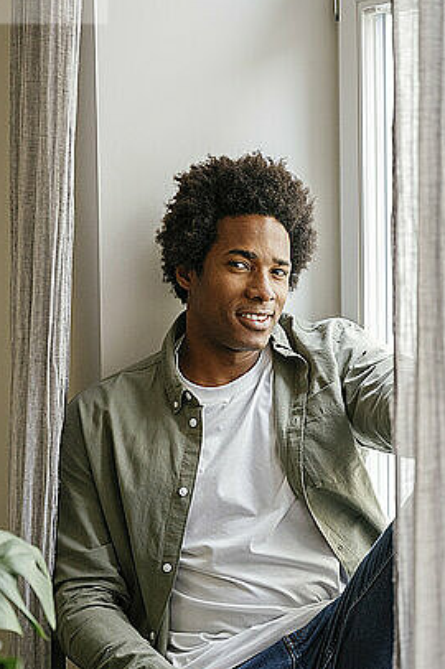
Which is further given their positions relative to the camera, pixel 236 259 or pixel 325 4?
pixel 325 4

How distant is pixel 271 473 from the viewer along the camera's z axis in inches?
81.0

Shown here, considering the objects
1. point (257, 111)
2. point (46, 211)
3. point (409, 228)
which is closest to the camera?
point (409, 228)

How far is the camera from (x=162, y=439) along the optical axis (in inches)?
80.4

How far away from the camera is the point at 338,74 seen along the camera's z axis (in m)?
2.46

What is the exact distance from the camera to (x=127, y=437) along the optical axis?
6.73 feet

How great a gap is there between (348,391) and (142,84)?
25.2 inches

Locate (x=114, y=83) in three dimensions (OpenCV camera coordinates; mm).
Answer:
(-184, -427, 2187)

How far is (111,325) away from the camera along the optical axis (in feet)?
7.22

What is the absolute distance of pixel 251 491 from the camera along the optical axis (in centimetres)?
205

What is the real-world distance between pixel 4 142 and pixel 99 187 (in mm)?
340

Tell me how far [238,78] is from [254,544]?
860 millimetres

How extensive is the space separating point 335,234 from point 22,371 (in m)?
0.74

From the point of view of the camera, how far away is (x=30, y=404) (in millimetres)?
1997

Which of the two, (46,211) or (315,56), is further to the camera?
(315,56)

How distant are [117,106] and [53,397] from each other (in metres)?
0.54

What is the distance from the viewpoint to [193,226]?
2.09m

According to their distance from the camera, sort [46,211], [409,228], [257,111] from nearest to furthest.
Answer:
[409,228]
[46,211]
[257,111]

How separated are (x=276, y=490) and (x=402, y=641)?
0.79 meters

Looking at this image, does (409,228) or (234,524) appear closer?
(409,228)

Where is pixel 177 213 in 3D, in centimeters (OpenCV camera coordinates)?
(-8, -20, 212)

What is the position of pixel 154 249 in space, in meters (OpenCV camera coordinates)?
(-0.12, -0.15, 2.24)

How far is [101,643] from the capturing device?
1.85 meters
